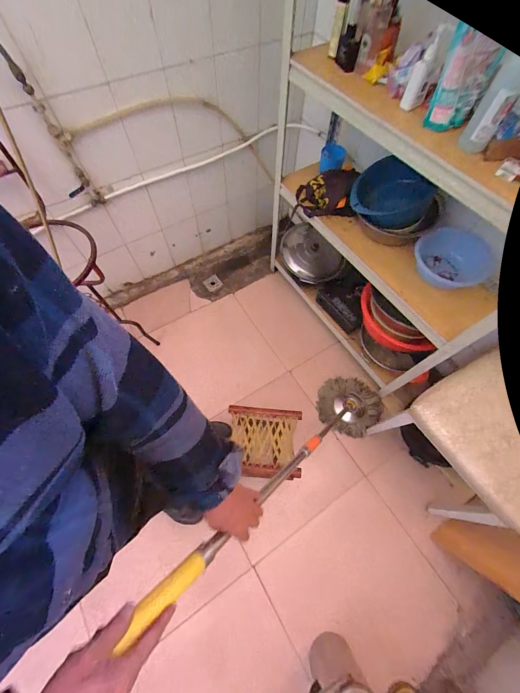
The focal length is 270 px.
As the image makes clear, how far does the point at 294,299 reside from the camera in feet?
5.051

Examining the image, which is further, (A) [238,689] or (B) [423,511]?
(B) [423,511]

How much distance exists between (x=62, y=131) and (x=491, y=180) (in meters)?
1.295

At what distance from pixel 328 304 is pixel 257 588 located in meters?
1.246

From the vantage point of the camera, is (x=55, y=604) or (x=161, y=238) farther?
(x=161, y=238)

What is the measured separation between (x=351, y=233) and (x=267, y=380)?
777 mm

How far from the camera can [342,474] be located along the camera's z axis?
1254mm

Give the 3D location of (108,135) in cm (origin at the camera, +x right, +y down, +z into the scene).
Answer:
(-58.6, -81.7, 105.5)

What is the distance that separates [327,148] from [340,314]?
724mm

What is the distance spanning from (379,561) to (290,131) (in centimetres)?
203.5

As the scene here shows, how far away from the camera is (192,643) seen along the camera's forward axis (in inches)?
39.02

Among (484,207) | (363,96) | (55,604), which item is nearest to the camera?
(55,604)

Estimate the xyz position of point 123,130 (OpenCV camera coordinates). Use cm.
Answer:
(-52.8, -83.5, 105.7)

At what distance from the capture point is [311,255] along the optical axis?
141.7 centimetres

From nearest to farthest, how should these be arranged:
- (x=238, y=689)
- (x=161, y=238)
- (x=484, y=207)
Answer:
1. (x=484, y=207)
2. (x=238, y=689)
3. (x=161, y=238)

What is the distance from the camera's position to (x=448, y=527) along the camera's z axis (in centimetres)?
110.0

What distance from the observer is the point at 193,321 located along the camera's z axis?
1560 millimetres

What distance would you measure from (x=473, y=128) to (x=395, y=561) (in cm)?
146.5

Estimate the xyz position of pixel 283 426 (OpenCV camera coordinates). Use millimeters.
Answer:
(91, 312, 1059)

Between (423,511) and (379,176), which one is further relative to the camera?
(423,511)

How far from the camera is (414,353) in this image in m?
1.068

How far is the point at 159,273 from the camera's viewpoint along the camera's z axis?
1607 millimetres

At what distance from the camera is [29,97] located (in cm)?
82.1
